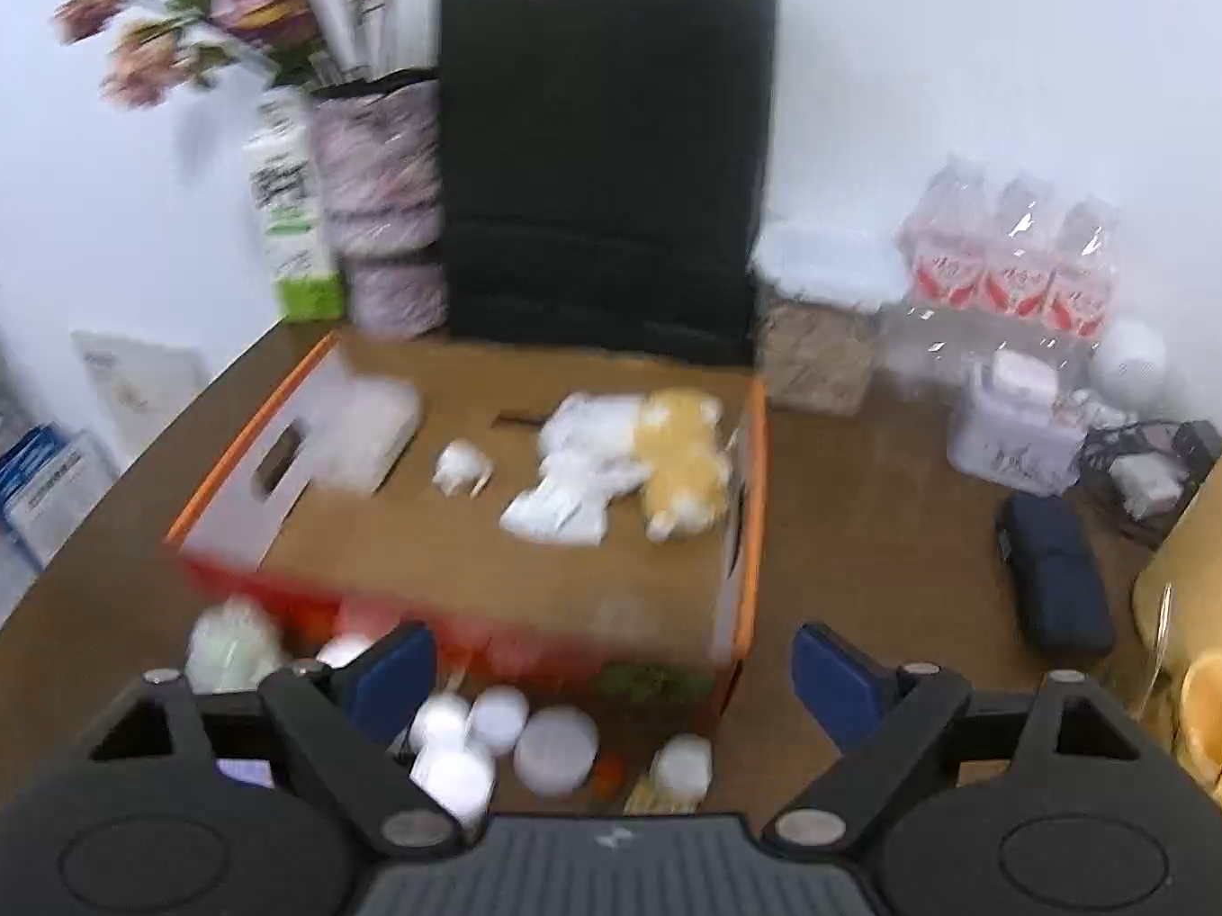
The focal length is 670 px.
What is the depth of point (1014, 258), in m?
0.437
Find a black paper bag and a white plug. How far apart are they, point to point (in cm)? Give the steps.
Black paper bag: at (607, 166), depth ≈ 43.6 cm
White plug: at (461, 470), depth ≈ 44.5 cm
Offset across the image ≈ 23.4 cm
Depth offset = 44.5 - 43.6 = 0.9 cm
Total distance = sqrt(offset across the image^2 + depth offset^2) = sqrt(23.4^2 + 0.9^2) = 23.4 cm
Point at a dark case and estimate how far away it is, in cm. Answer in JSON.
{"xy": [1057, 580], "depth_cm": 36.8}
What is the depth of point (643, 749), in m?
0.322
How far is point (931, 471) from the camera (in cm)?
48.2
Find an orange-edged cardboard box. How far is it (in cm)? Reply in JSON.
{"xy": [751, 508], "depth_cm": 35.4}
